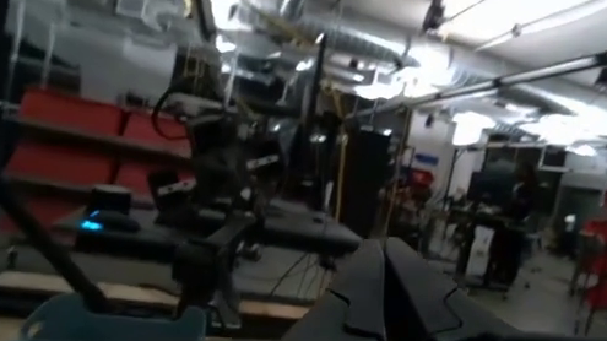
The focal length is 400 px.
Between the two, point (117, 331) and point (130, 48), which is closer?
point (117, 331)

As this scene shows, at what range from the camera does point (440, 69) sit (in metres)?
4.395

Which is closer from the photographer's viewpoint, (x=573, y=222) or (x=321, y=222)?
(x=321, y=222)

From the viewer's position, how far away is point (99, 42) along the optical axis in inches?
150.26

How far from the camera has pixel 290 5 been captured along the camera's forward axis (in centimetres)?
392.2

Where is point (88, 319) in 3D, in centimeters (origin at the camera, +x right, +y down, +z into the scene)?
(-30.0, 20.9, 57.3)

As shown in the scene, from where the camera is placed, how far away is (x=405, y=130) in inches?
198.94

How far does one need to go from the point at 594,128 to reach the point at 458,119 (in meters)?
1.565

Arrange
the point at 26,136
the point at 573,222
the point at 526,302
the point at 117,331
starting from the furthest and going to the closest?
the point at 573,222 → the point at 526,302 → the point at 26,136 → the point at 117,331

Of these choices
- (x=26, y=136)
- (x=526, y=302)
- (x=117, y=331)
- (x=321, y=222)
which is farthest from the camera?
(x=526, y=302)

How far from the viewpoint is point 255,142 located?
0.593 metres

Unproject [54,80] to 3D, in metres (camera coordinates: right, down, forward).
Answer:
(-2.163, -0.782, 3.675)

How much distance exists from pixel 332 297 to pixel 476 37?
472.9cm

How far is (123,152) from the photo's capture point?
228.1cm

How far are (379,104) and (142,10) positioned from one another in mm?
2785

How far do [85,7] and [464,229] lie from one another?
14.427 feet

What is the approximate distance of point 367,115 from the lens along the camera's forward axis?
5.022 metres

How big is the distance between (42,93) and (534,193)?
14.288ft

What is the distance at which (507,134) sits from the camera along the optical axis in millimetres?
4975

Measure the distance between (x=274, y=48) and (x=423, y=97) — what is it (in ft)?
6.300

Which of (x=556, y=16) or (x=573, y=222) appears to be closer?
(x=556, y=16)

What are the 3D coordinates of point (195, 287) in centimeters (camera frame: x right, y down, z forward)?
(-18.3, 20.0, 68.9)

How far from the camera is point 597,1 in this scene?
3.241 metres
